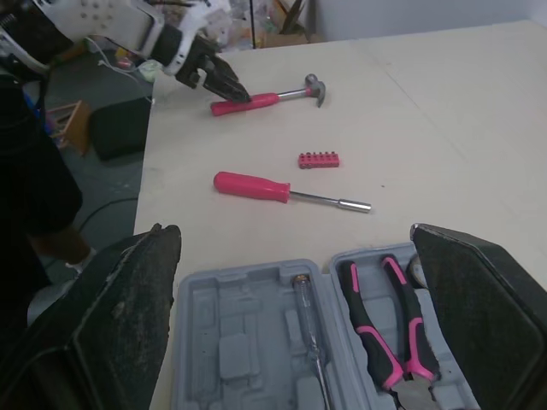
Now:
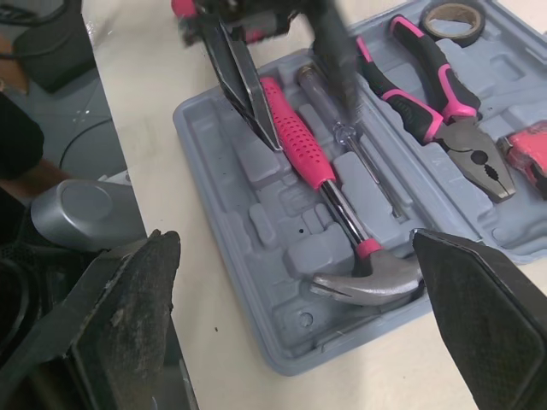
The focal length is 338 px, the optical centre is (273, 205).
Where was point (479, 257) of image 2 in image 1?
on the gripper
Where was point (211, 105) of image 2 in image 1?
[215, 283]
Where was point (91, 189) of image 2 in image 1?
hidden
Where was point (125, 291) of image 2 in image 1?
on the gripper
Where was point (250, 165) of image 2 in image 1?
[226, 356]
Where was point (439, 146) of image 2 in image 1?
[392, 400]
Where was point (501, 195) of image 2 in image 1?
out of view
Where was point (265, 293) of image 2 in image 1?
out of view
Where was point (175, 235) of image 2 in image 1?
on the gripper
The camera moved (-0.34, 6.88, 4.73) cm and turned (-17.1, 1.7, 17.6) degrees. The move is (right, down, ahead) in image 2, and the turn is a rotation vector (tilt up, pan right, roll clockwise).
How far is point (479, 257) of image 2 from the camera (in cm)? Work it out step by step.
In image 1: it moves with the camera, so can't triangulate
Depth ≈ 7.1 cm
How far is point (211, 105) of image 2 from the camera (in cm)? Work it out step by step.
In image 1: (215, 283)
Lens distortion: small
Corrected for the turn = (215, 283) rotated by (17.1, -1.7, -17.6) degrees = (217, 197)
Parallax in y = 197 - 105 = 92 px
Pixels from centre = 197 - 205 = -8 px
Depth = (focal length · move down - pixels from centre · move ahead) / parallax = (338 · 6.88 - (-8) · 4.73) / 92 = (2325.44 - (-37.84)) / 92 = 2363.28 / 92 = 25.7 cm
